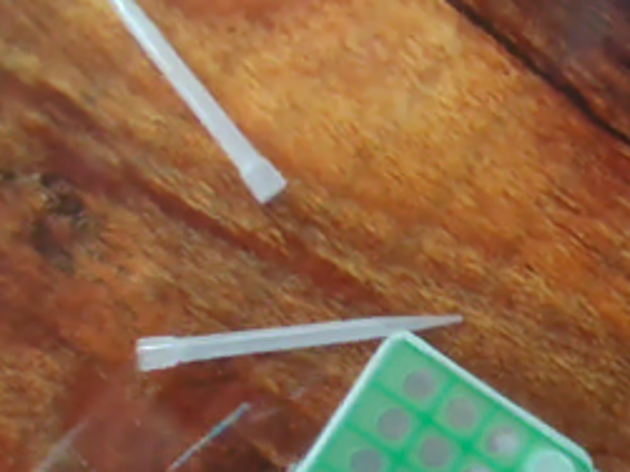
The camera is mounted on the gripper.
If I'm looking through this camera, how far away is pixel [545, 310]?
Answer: 52.8 centimeters
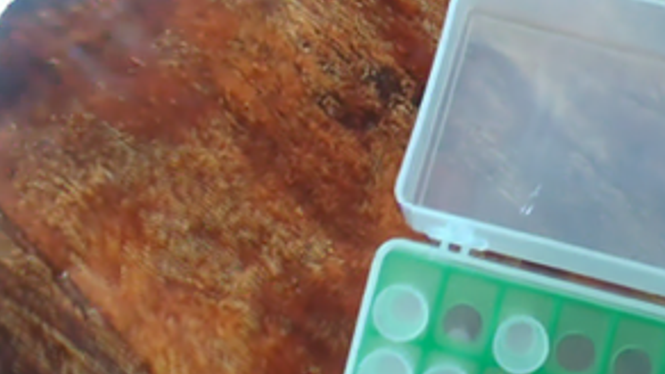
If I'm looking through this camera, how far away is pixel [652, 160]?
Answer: 37.8 centimeters
